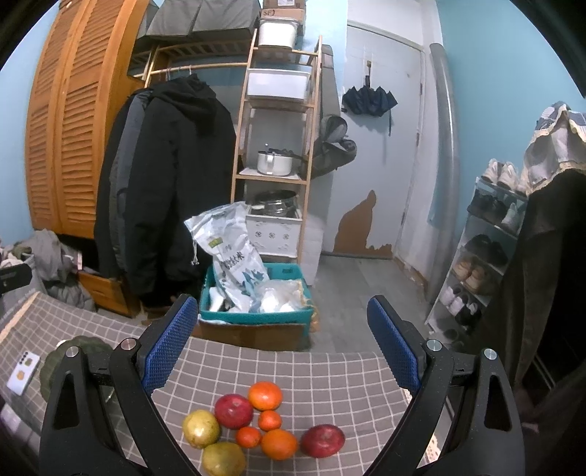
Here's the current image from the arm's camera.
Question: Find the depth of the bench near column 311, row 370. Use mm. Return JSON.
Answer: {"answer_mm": 442}

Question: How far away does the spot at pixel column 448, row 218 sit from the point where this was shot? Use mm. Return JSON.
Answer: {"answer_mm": 1195}

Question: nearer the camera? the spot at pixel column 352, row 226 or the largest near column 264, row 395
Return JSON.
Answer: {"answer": "largest near column 264, row 395"}

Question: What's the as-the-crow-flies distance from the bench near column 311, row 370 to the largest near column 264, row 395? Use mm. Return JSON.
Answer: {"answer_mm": 142}

